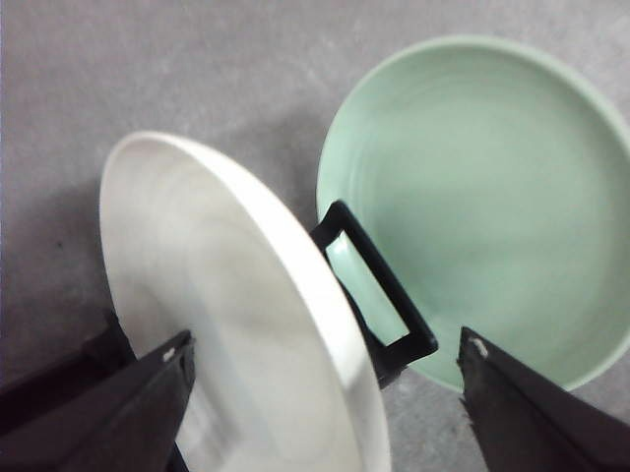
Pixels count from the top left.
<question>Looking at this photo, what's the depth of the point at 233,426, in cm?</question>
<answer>approx. 24 centimetres</answer>
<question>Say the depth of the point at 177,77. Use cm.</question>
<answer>approx. 38 centimetres</answer>
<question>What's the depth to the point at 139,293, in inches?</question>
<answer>approx. 10 inches</answer>
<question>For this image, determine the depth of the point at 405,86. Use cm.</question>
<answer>approx. 26 centimetres</answer>
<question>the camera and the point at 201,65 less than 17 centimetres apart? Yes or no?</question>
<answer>no</answer>
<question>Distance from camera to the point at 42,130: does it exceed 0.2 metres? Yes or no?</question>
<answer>yes</answer>
